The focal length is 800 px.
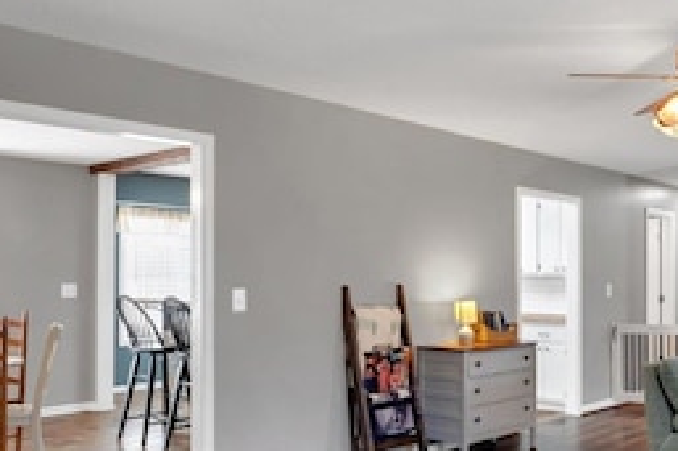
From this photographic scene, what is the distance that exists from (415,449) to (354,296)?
1.18m

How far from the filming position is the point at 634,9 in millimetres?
3022

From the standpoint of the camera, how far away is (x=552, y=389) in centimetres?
697

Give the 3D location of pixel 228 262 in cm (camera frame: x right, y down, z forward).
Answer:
(-55, 20, 442)

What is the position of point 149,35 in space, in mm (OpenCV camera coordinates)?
(-798, -833, 3815)

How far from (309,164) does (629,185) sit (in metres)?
3.93

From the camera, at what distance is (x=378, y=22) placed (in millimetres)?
3411

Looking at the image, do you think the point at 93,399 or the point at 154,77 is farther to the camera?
the point at 93,399

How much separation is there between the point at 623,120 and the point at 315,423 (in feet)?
8.97

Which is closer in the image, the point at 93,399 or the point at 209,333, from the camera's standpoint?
the point at 209,333

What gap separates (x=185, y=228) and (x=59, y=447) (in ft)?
8.99

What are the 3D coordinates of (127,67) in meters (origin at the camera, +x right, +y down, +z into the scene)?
(-0.96, -0.75, 4.14)

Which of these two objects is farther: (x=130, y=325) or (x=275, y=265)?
(x=130, y=325)

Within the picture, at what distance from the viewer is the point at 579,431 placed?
600 cm

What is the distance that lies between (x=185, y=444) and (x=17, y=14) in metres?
3.47

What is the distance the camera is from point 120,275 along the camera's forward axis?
800 centimetres

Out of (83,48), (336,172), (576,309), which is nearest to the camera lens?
(83,48)

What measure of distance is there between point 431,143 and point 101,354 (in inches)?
157

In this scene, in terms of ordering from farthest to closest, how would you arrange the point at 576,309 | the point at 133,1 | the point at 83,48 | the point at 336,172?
the point at 576,309, the point at 336,172, the point at 83,48, the point at 133,1

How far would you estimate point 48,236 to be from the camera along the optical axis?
25.1 feet

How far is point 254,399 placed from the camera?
449cm

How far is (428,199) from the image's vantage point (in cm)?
553

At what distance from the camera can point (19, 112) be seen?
12.6ft
